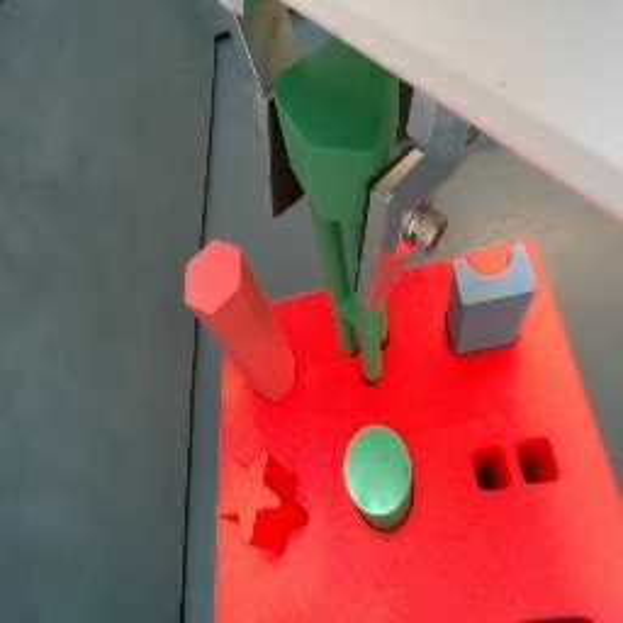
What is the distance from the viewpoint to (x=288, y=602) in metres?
0.221

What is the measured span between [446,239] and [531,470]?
0.158m

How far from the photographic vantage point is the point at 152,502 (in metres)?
0.289

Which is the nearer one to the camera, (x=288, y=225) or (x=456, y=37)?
(x=456, y=37)

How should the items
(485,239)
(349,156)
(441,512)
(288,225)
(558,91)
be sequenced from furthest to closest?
(288,225) → (485,239) → (441,512) → (349,156) → (558,91)

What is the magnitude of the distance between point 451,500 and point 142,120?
1.296 feet

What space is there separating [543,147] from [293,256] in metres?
0.311

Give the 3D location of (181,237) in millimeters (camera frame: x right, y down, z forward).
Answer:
(-125, -58, 385)

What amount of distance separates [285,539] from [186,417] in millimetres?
137

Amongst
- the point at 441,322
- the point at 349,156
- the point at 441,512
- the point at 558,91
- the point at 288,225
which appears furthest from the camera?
the point at 288,225

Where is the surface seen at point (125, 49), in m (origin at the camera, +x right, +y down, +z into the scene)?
(-0.200, -0.222, 0.422)

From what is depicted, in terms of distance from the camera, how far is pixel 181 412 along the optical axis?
327mm

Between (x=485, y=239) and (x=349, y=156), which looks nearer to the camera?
(x=349, y=156)

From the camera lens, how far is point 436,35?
0.071 meters

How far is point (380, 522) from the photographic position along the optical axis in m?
0.194

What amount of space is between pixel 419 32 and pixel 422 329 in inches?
7.95

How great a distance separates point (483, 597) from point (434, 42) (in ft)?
0.686

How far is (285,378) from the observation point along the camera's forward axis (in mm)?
258

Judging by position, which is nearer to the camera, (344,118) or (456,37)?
(456,37)

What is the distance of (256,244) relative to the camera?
388mm

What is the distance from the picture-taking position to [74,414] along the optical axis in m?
0.278

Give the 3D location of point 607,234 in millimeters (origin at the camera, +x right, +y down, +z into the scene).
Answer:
(242, -47, 301)

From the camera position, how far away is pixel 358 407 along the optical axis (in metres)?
0.251
